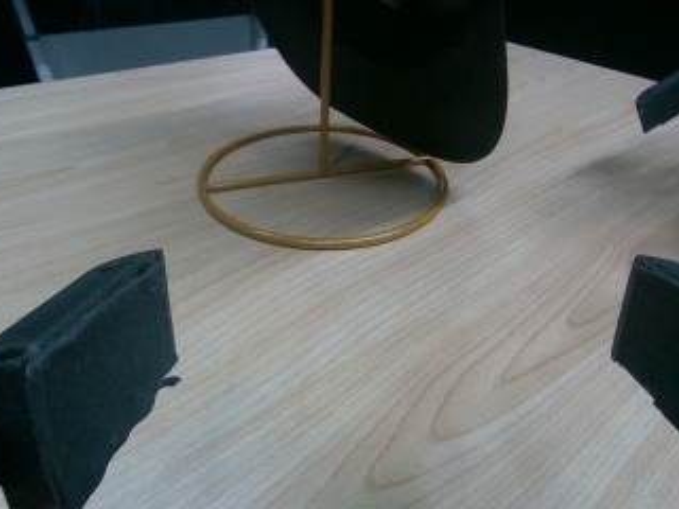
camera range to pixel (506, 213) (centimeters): 27.8
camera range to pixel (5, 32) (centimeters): 134.9
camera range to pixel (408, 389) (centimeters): 17.4
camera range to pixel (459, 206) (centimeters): 28.1
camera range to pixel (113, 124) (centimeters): 37.0
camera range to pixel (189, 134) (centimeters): 35.6
